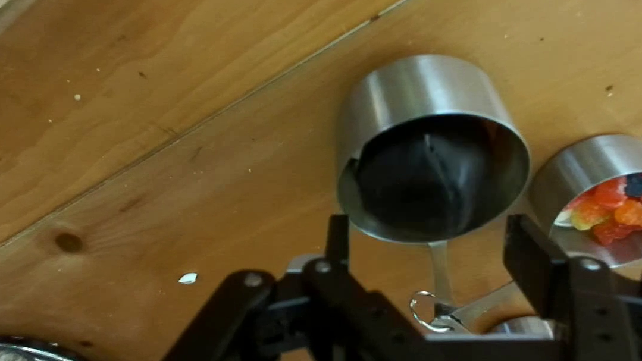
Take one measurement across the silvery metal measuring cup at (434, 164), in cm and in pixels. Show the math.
Real size ≈ 8.8 cm
Endpoints: (357, 84), (488, 221)
Apparent size = √((488 − 357)² + (221 − 84)²) = 190 px
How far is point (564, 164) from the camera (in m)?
0.23
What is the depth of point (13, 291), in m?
0.31
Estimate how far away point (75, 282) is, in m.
0.30
